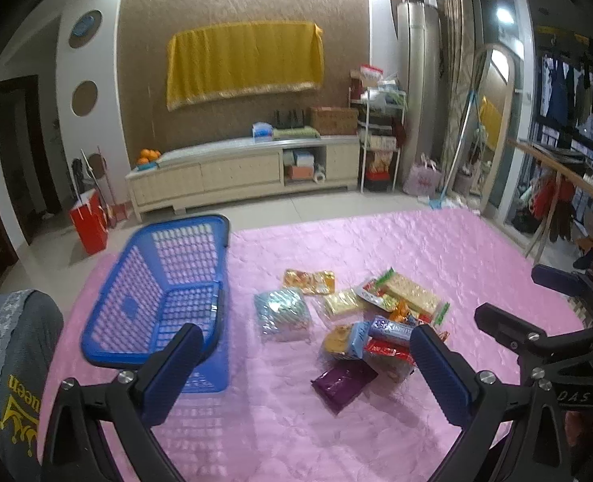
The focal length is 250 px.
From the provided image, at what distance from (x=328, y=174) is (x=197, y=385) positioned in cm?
171.4

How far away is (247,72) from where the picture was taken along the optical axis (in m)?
1.451

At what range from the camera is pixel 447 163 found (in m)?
1.714

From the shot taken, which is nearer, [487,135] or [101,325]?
[101,325]

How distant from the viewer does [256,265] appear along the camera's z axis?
1.595 ft

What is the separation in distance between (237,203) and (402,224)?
52.75 inches

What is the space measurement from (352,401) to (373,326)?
0.103 m

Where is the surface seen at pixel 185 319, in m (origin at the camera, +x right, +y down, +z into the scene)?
(-0.190, 0.131, 0.368)

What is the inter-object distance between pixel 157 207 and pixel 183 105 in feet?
2.589

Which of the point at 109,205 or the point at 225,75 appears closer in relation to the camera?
the point at 225,75

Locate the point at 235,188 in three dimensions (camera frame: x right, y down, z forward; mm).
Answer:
(-434, -375, 1658)

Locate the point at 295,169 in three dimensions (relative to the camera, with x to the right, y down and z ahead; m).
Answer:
(-0.012, -0.514, 1.702)

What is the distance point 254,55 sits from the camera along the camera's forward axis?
138.6 cm

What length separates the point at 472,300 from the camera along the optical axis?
371mm

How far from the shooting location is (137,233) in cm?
35.5

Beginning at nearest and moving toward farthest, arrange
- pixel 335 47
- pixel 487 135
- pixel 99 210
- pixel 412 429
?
pixel 412 429 < pixel 99 210 < pixel 335 47 < pixel 487 135

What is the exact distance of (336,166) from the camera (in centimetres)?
174.7

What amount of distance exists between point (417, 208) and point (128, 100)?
7.950ft

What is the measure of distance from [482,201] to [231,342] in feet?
6.814

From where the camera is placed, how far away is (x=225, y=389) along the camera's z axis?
26.9 cm

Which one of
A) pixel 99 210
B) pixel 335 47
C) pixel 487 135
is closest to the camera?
pixel 99 210

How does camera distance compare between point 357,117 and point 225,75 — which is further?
point 357,117

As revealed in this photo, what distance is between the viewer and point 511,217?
144.6 cm
